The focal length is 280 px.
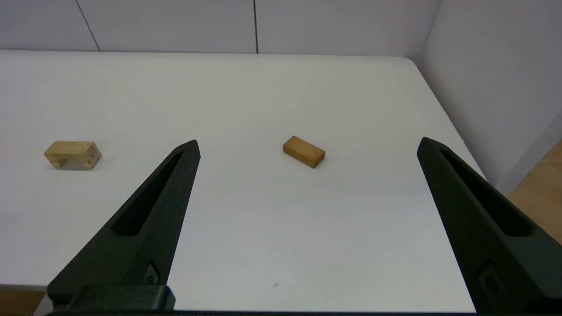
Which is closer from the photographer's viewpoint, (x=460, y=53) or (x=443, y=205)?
(x=443, y=205)

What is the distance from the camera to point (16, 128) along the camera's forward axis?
1.624 ft

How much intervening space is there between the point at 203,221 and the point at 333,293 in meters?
0.18

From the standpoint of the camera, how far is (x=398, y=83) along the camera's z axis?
61.4cm

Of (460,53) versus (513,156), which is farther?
(460,53)

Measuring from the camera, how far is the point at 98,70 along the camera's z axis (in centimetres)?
65.8

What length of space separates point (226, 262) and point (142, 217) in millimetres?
249

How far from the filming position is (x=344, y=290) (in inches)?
11.60

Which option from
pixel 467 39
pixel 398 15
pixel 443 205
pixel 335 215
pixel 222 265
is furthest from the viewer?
pixel 398 15

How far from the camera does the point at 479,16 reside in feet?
1.62

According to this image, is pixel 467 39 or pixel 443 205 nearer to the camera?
pixel 443 205

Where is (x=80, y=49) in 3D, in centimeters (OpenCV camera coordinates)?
(-51.4, -28.4, 72.0)

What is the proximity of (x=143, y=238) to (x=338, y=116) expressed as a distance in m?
0.48

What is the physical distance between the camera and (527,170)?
41.5 cm

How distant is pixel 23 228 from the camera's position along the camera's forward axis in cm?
34.9

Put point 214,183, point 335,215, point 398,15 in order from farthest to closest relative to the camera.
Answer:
1. point 398,15
2. point 214,183
3. point 335,215

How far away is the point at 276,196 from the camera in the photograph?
15.16 inches

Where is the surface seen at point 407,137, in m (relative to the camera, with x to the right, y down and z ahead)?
(0.214, -0.039, 0.480)

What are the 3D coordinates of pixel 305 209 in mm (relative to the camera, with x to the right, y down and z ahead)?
(31, 64, 370)

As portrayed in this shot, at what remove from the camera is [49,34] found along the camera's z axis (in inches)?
27.35

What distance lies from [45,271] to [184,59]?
0.54 metres

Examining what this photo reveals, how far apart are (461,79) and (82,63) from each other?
0.84m

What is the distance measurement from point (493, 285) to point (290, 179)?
0.33m
